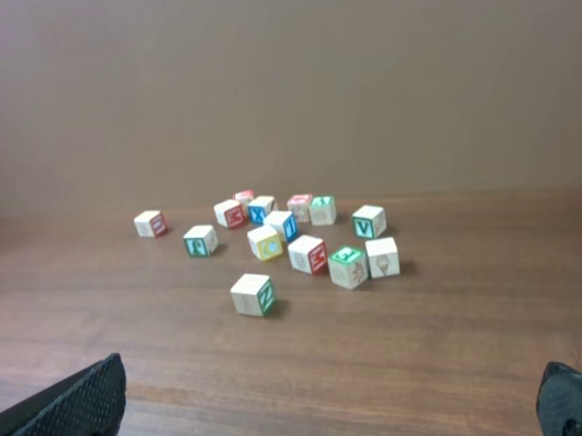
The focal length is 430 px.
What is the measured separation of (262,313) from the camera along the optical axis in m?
0.425

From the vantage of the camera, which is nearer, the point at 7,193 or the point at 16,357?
the point at 16,357

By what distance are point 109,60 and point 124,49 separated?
0.036 meters

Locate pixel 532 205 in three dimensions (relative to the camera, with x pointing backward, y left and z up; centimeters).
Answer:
(-50.6, -30.0, 1.6)

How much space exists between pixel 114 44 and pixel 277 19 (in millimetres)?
260

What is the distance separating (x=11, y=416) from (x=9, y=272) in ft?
2.300

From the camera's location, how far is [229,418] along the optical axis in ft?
1.056

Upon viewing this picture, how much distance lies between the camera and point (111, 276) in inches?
22.77

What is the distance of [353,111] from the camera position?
1.924 ft

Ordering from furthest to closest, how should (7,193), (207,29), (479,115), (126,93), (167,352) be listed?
(7,193) → (126,93) → (207,29) → (479,115) → (167,352)

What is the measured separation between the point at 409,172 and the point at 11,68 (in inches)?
26.07

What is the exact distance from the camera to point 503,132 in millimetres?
531

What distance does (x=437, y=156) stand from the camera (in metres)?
0.575

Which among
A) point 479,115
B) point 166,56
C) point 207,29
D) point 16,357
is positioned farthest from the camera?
point 166,56

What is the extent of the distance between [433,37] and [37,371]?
21.99 inches

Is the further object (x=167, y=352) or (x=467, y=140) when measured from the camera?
(x=467, y=140)

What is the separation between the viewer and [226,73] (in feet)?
2.045

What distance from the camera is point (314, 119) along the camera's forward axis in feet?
2.006

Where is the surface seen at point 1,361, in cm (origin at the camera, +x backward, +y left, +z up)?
(-45.7, 29.0, -14.5)

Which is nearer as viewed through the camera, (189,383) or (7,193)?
(189,383)

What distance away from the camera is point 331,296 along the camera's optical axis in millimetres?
431

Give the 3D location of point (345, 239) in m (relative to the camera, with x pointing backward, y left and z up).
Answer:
(-0.533, -0.070, -0.027)

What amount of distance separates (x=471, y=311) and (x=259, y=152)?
40.9 cm
